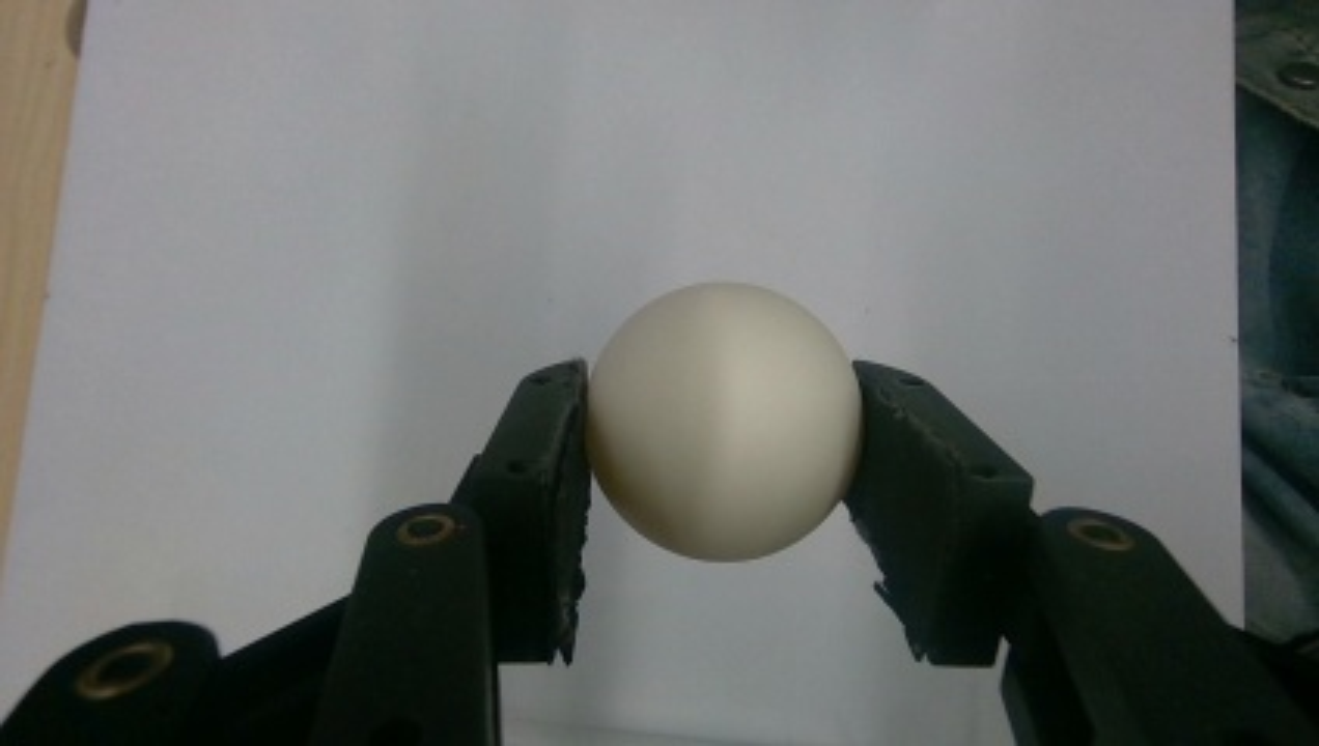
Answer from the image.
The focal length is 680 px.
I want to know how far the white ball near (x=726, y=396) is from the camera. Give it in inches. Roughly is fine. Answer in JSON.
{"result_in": 3}
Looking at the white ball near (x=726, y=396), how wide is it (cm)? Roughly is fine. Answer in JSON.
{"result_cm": 3}
